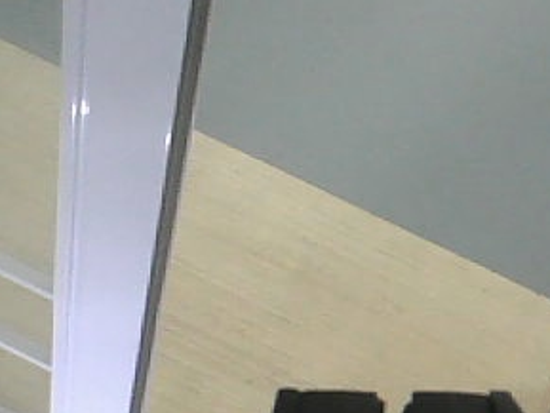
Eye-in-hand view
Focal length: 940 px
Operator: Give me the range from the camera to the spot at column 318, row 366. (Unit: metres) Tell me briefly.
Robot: Approximately 1.21 m.
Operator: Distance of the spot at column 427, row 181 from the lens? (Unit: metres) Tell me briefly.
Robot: Roughly 1.53 m.
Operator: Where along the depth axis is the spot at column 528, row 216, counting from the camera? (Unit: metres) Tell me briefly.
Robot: The spot at column 528, row 216 sits about 1.51 m away.
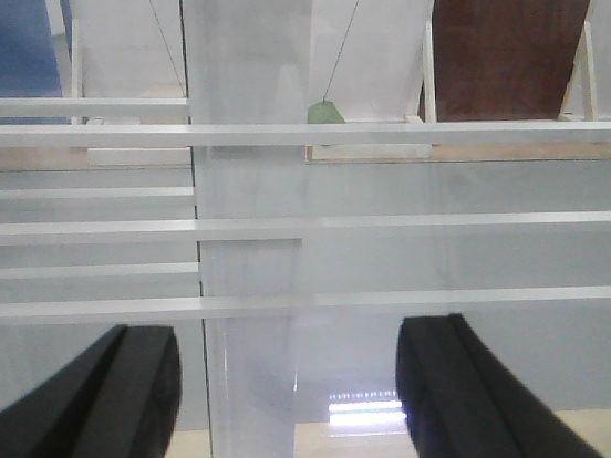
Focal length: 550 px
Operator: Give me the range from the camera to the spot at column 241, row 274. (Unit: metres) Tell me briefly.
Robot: Approximately 0.38 m.
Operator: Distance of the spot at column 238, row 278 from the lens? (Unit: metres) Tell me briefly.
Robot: Roughly 0.39 m.
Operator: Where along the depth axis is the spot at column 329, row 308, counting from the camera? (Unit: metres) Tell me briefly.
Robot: The spot at column 329, row 308 sits about 0.41 m away.
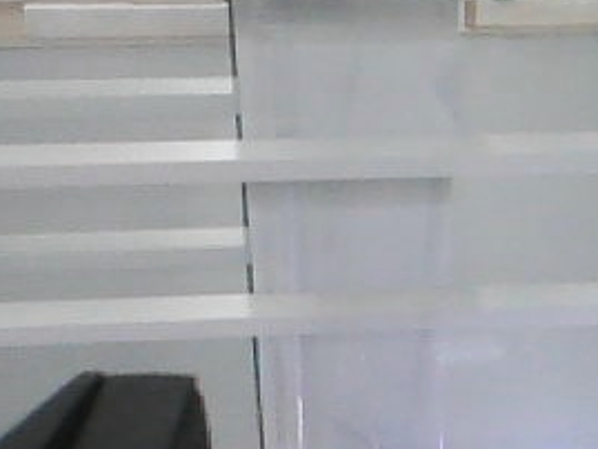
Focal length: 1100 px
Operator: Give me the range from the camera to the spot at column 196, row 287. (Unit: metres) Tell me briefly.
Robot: Approximately 0.41 m.
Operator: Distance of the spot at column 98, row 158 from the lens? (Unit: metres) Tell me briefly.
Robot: Roughly 0.38 m.
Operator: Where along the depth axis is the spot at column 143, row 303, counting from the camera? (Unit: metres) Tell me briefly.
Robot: The spot at column 143, row 303 sits about 0.41 m away.
